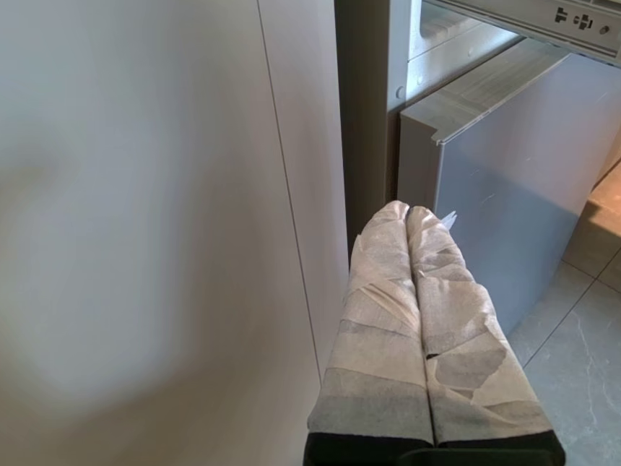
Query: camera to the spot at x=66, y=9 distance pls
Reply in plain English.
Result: Its depth is about 23.8 cm.
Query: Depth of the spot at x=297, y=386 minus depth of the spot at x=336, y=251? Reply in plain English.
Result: 10.4 cm farther.
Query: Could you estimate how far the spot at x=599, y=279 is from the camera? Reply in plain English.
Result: Its depth is about 121.8 cm.
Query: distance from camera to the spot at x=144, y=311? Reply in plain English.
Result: Estimated at 37.2 cm.
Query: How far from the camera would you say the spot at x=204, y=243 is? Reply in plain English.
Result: It's about 37.8 cm away.
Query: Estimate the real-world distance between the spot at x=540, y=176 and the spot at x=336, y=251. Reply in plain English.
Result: The distance is about 32.5 cm.
